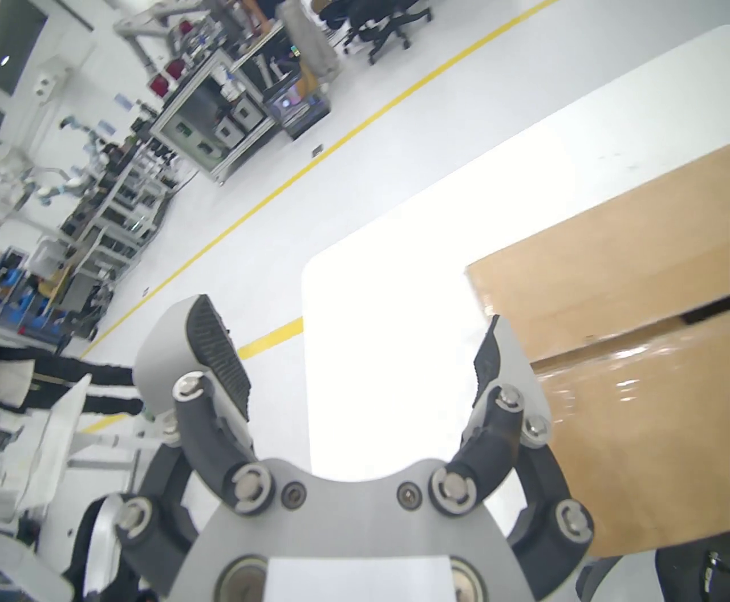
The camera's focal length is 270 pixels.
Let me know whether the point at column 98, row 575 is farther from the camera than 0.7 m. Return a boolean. true
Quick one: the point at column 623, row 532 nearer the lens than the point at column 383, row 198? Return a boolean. true
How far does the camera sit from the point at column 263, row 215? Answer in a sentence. The z-distance from the camera to the point at column 263, row 215 is 2.37 m.
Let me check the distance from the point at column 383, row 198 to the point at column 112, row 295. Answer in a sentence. Taking depth into account, the point at column 383, row 198 and the point at column 112, row 295 are 4.79 m apart.
